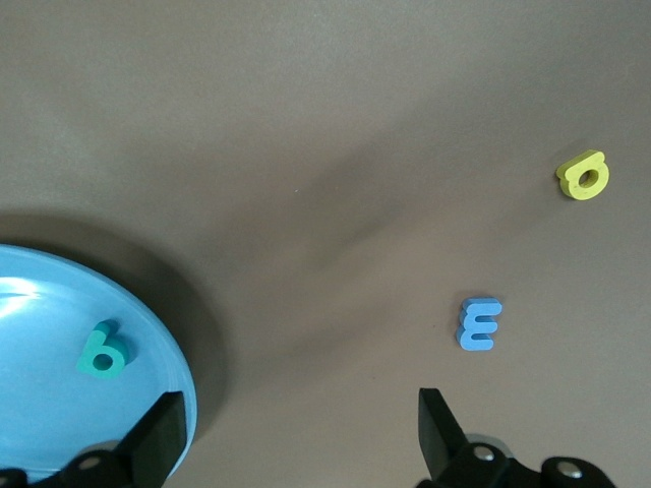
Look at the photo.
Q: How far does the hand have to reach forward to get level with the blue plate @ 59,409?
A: The blue plate @ 59,409 is 3.2 in ahead.
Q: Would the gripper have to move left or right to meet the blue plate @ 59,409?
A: left
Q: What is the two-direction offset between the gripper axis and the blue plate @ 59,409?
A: Go 6.4 in left and 1.9 in down.
